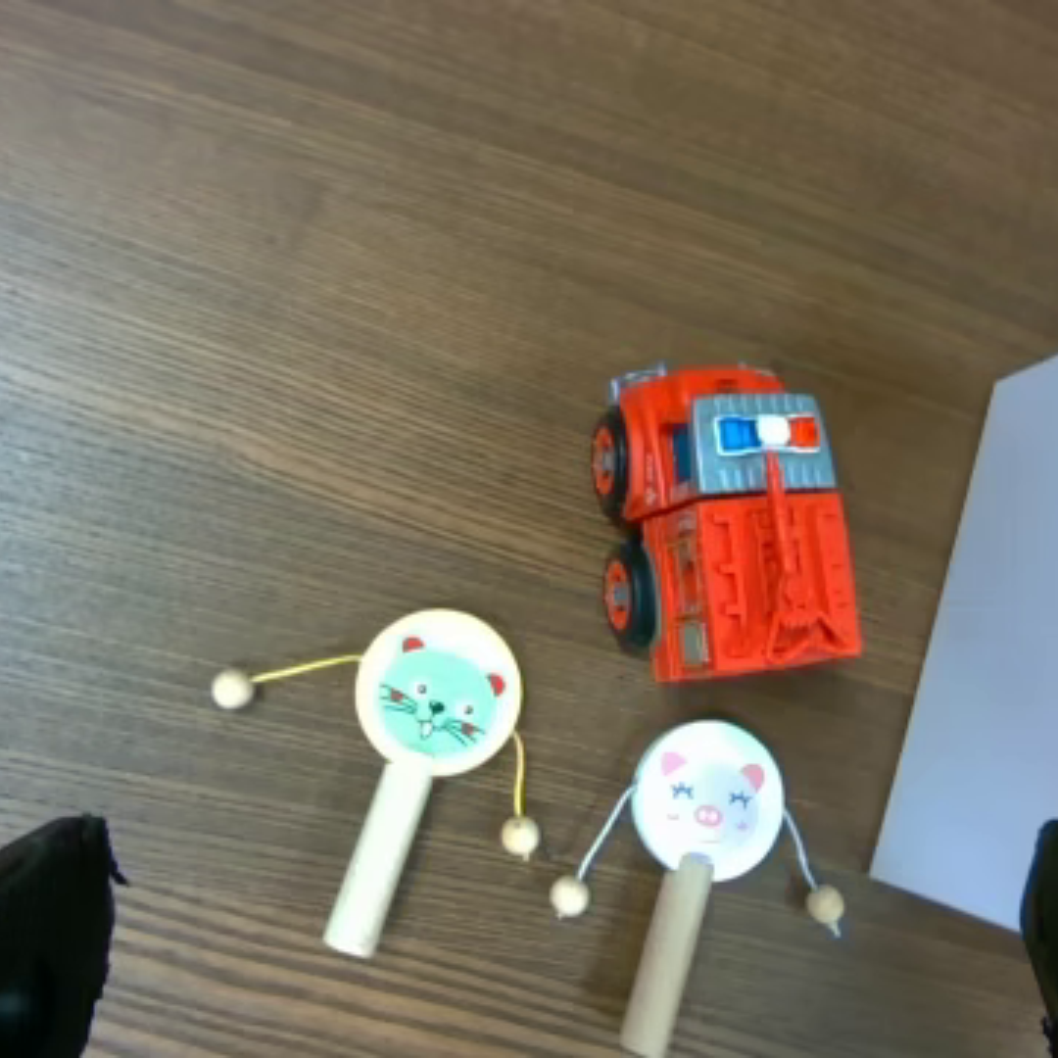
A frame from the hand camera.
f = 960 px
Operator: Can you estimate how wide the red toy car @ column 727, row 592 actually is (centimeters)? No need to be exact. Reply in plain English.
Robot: The breadth of the red toy car @ column 727, row 592 is about 7 centimeters.
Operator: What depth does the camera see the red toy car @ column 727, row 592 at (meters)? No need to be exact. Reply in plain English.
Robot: From where the picture was taken, the red toy car @ column 727, row 592 is about 0.25 meters away.
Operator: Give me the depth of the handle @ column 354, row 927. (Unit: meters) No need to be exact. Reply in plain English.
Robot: The depth of the handle @ column 354, row 927 is 0.26 meters.
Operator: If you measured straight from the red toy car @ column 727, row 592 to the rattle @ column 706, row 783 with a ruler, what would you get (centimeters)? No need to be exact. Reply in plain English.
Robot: Between the red toy car @ column 727, row 592 and the rattle @ column 706, row 783, the distance is 8 centimeters.
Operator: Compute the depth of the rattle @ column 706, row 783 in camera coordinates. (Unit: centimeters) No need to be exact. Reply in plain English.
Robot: The range from the camera to the rattle @ column 706, row 783 is 30 centimeters.
